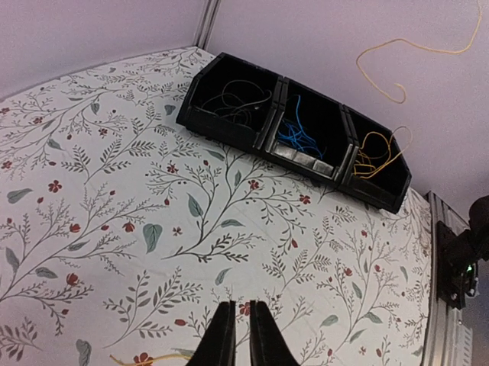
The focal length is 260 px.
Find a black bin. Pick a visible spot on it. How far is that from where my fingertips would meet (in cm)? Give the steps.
Where the fingertips would meet: pixel (242, 311), depth ≈ 9.4 cm
Black bin: pixel (248, 94), depth ≈ 46.3 cm
Forward = object depth − fingertip depth = 46.3 − 9.4 = 36.9 cm
Right of the fingertips ≈ 1.2 cm
Down from the fingertips ≈ -20.8 cm
Straight-line distance = √(forward² + right² + down²) = √(36.9² + 1.2² + (-20.8)²) = 42.4 cm
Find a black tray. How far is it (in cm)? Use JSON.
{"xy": [322, 114], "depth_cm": 46.4}
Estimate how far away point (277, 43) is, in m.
0.58
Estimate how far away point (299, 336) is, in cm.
21.6
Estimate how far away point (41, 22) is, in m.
0.29
